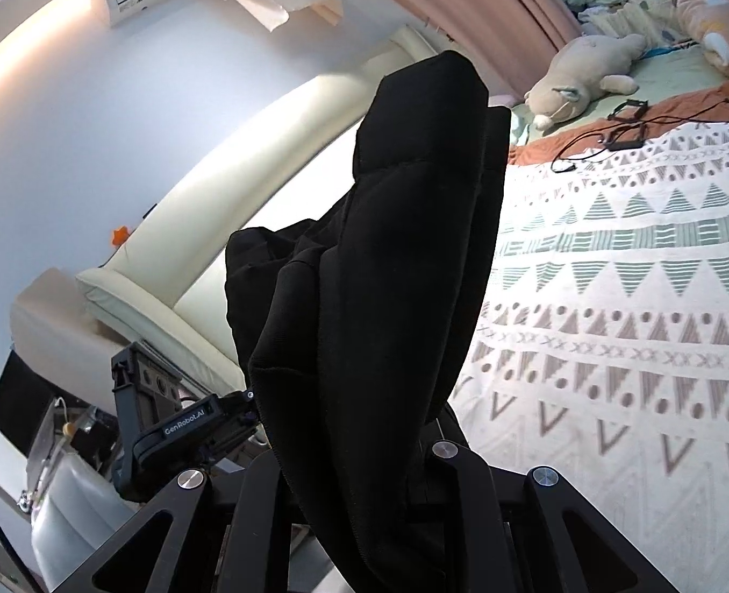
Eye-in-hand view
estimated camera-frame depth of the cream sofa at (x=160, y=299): 83.0cm
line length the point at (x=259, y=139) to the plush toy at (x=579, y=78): 105.5cm
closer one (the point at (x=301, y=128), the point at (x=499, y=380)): The point at (x=499, y=380)
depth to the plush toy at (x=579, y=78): 71.7cm
